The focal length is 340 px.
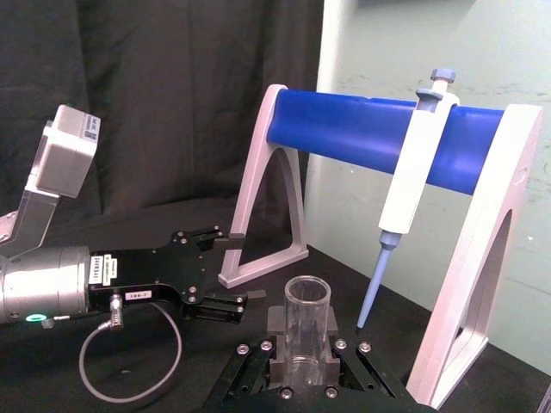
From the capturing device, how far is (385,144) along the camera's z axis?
324 millimetres

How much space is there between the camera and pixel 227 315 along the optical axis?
0.997 ft

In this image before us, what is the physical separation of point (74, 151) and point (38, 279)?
0.414 ft

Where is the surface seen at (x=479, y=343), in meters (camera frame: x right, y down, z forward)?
(0.234, 0.156, 0.384)

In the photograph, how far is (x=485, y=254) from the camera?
0.848 feet

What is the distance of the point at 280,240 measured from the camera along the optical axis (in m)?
0.634

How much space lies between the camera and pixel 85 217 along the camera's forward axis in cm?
67.6

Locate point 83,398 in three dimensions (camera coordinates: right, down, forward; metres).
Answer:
(-0.177, 0.177, 0.309)

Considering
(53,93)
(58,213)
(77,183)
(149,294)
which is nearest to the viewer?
(77,183)

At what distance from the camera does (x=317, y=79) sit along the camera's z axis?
2.692 feet

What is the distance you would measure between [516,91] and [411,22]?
9.79 inches

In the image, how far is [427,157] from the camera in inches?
10.67

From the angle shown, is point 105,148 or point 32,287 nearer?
point 32,287

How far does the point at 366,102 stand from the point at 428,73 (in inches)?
17.11

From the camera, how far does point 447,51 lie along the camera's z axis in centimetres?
64.5

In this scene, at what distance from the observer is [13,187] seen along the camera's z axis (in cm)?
58.8

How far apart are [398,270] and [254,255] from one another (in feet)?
1.415

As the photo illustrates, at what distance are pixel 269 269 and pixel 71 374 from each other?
28.7 cm

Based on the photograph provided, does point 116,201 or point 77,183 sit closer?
point 77,183

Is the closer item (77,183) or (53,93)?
(77,183)

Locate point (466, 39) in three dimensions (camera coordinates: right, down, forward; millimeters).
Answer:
(352, -310, 617)

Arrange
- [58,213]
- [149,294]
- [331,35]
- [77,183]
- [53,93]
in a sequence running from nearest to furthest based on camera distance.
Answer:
[77,183], [149,294], [53,93], [58,213], [331,35]

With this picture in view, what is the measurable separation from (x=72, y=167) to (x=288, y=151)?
31.9 cm
